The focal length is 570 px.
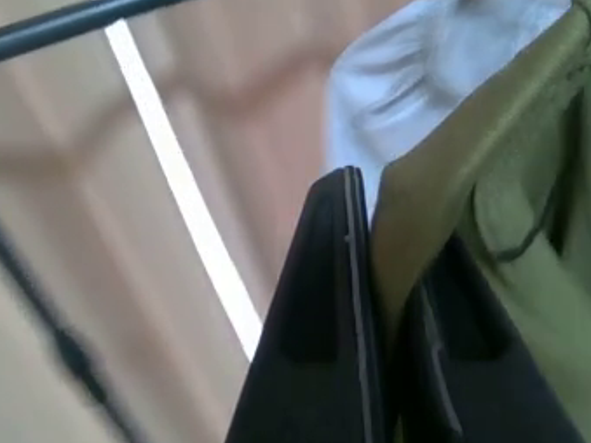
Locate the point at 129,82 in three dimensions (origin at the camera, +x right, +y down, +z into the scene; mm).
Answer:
(-200, -168, 696)

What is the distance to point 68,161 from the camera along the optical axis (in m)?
0.707

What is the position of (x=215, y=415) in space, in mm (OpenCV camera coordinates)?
(-140, 339, 1000)

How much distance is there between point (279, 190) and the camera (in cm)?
80.4

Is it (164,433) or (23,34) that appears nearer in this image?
(23,34)

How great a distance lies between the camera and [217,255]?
84.3cm

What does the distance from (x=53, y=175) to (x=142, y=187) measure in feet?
0.354

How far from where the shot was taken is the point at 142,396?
3.003ft

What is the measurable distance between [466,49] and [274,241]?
1.277ft

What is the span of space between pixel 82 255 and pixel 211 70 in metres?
0.299

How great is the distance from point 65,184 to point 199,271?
0.754 ft

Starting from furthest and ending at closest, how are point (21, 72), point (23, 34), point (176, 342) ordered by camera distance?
point (176, 342)
point (21, 72)
point (23, 34)

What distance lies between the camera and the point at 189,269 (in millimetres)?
846

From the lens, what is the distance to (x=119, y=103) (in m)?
0.700

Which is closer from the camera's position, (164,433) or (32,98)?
(32,98)

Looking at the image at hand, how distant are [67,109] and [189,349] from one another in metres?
0.418

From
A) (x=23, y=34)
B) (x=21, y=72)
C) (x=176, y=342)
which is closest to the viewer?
(x=23, y=34)

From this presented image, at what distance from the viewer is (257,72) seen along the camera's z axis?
2.351 feet

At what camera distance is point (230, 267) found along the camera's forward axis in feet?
2.814

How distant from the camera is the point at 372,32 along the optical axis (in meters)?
0.725

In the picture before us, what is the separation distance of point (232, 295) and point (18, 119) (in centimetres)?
38.9

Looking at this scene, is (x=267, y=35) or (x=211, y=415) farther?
(x=211, y=415)

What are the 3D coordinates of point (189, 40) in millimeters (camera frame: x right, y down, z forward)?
(-125, -211, 670)
